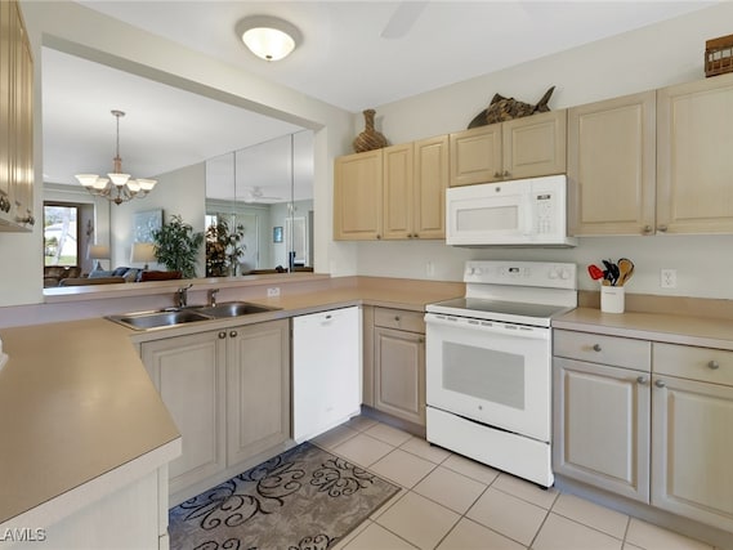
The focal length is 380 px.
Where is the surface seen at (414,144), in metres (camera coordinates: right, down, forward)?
(0.36, -0.97, 2.82)

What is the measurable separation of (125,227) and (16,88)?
7185 millimetres

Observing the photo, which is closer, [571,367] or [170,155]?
[571,367]

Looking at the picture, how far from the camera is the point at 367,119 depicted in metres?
3.22

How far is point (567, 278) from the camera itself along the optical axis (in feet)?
7.64

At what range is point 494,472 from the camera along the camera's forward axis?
219 centimetres

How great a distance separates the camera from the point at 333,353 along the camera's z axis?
8.44ft

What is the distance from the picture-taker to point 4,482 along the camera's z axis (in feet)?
1.98

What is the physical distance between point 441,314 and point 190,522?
5.55 feet

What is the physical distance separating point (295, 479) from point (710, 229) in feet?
8.08

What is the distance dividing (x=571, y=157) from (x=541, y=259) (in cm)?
68

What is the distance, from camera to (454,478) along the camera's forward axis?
2.13 m

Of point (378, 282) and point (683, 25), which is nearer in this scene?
point (683, 25)

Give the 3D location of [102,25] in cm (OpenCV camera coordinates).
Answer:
(-142, -134, 204)

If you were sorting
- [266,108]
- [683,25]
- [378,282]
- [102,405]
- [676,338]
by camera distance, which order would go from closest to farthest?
[102,405] < [676,338] < [683,25] < [266,108] < [378,282]

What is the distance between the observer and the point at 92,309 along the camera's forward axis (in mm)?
2037

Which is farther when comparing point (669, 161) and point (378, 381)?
point (378, 381)

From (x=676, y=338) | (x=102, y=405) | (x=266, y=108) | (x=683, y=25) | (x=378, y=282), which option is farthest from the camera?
(x=378, y=282)

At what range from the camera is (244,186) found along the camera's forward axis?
611cm

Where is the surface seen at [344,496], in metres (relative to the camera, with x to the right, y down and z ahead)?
(-0.11, 1.17, 1.99)

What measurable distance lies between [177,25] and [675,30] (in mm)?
2773

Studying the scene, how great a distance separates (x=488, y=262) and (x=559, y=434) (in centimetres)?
116

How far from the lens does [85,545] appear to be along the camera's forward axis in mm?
664
